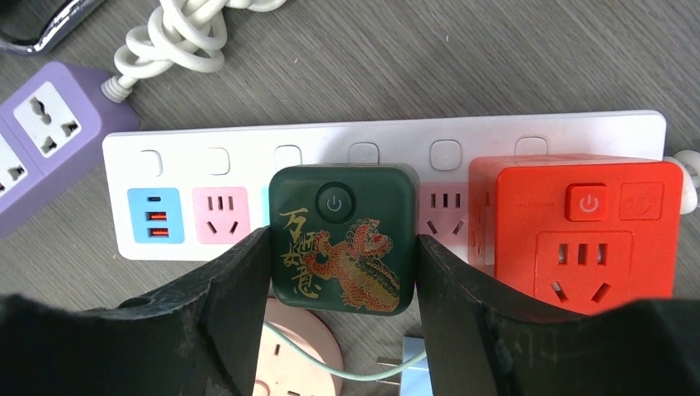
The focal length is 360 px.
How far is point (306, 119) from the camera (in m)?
0.219
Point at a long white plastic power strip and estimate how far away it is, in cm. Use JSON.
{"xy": [224, 157], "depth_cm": 20.0}
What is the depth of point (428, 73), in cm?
20.5
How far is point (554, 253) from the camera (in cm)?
12.6
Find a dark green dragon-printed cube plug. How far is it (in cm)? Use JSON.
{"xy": [343, 206], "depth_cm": 12.7}
